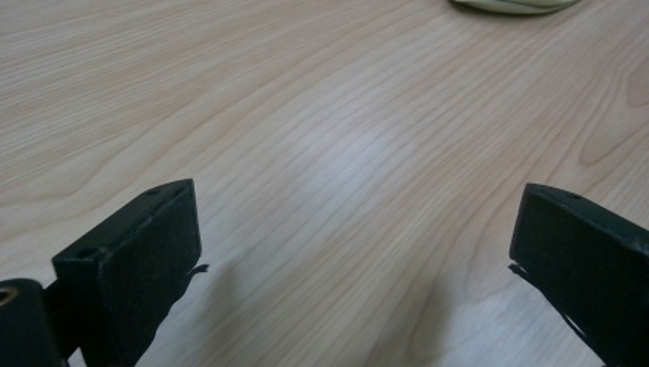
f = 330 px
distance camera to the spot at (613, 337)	63 millimetres
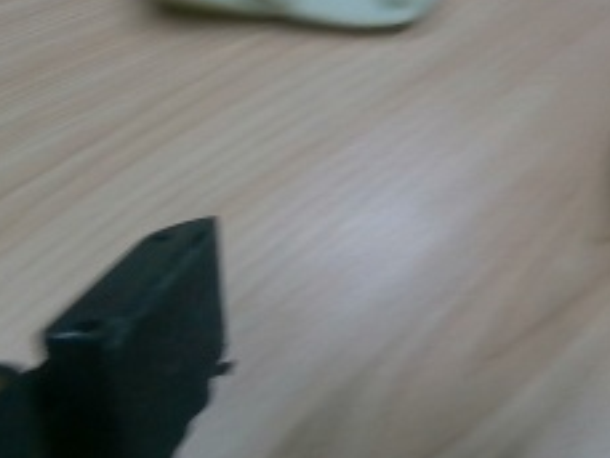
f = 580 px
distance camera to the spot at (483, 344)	135 millimetres
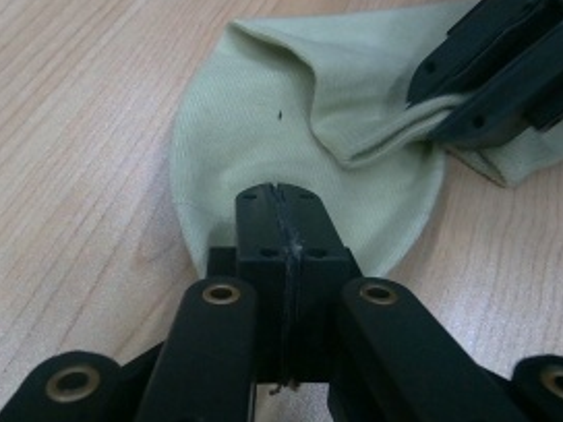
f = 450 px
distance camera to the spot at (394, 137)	109 millimetres
